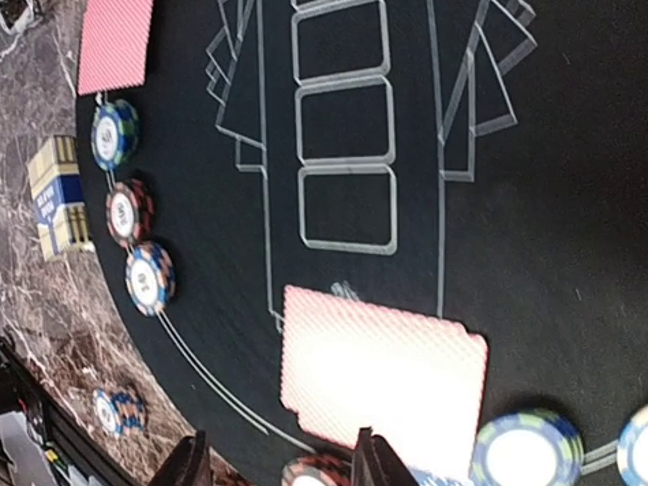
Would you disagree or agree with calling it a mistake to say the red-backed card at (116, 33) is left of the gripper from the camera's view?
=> disagree
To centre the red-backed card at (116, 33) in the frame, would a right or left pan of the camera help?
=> left
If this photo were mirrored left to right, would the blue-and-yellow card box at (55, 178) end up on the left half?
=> no
